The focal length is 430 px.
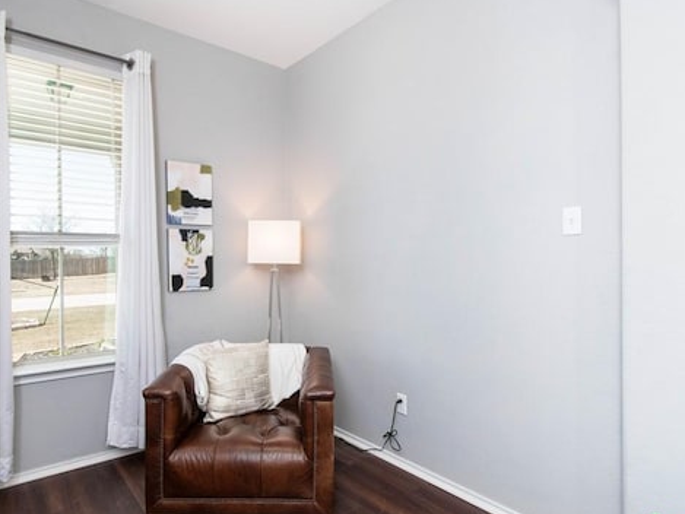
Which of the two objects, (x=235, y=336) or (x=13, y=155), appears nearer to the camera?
(x=13, y=155)

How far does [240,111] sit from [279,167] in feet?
1.73

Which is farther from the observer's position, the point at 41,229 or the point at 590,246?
the point at 41,229

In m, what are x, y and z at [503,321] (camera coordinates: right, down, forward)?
(0.76, 0.31, 2.15)

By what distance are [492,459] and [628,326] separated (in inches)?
37.1

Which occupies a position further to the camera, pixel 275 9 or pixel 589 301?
pixel 275 9

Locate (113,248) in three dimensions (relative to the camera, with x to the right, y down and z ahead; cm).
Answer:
(-147, -5, 263)

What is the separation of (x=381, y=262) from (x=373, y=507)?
1.34 metres

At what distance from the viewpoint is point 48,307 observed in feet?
7.91

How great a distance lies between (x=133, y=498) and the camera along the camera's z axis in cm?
216

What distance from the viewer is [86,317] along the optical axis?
8.39 ft

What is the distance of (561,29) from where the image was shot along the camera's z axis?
6.30 ft

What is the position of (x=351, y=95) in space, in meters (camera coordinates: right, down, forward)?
(0.05, -1.11, 2.93)

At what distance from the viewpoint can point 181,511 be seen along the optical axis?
1896 mm

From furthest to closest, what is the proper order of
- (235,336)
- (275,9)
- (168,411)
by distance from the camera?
(235,336)
(275,9)
(168,411)

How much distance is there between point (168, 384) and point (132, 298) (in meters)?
0.80

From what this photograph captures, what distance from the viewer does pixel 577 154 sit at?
1.89 metres

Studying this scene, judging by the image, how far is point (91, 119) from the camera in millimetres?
2535

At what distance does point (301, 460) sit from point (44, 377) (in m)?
1.57

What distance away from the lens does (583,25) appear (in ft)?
6.09

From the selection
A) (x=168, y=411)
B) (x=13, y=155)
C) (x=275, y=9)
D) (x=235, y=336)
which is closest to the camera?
(x=168, y=411)

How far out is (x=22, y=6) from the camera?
223 centimetres

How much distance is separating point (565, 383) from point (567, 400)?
0.24ft
